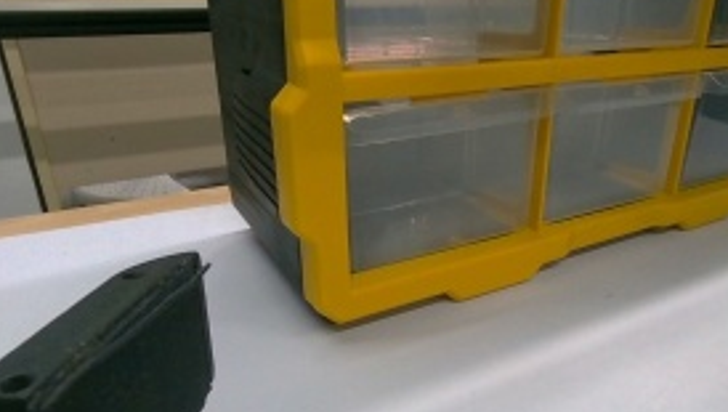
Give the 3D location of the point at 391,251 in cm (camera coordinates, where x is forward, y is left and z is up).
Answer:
(28.1, -1.4, -2.2)

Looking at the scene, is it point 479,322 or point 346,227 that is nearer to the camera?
point 346,227

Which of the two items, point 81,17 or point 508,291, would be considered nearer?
point 508,291

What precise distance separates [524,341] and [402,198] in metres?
0.09

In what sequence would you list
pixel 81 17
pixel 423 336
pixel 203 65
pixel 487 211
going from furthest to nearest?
pixel 203 65
pixel 81 17
pixel 487 211
pixel 423 336

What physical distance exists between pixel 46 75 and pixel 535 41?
1212 mm

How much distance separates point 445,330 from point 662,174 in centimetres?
19.6

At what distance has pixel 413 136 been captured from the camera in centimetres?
25.4

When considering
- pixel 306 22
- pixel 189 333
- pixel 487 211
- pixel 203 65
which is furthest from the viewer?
pixel 203 65

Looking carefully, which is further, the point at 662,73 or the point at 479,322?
the point at 662,73

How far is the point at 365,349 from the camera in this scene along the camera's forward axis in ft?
0.85

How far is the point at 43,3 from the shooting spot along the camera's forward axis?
3.943 ft

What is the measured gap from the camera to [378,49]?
0.24 metres

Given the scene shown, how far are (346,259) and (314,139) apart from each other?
0.06 meters

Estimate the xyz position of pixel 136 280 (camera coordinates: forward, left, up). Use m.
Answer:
(0.084, 0.031, -0.011)

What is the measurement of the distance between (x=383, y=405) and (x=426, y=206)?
10.1 centimetres

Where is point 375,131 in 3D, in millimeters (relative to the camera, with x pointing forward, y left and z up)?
(244, -6, 31)

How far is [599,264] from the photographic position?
1.079ft

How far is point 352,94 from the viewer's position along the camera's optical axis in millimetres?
236

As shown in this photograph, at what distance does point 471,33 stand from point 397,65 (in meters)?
0.04

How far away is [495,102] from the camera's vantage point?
27.0 cm

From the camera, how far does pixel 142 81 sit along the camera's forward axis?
1.32m

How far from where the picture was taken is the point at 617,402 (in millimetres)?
218
